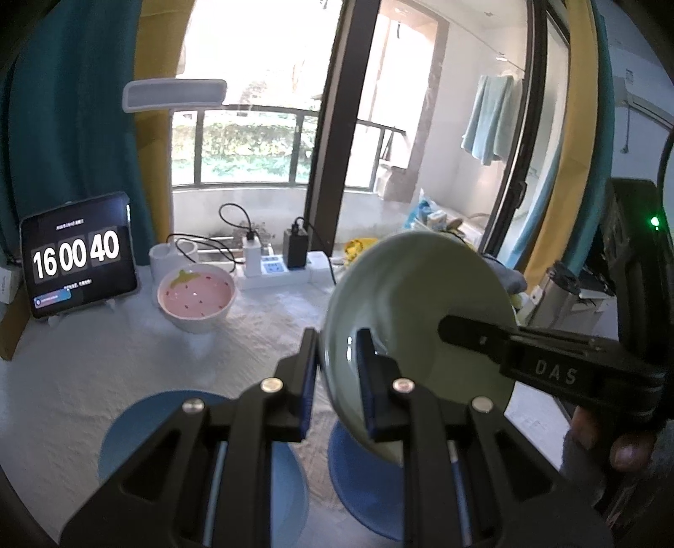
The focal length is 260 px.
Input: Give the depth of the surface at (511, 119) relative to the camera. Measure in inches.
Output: From the lens, the surface at (511, 119) is about 47.7 inches away.
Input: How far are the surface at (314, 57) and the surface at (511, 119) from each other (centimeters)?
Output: The vector from the surface at (314, 57) to the surface at (511, 119) has a length of 145.3 centimeters.
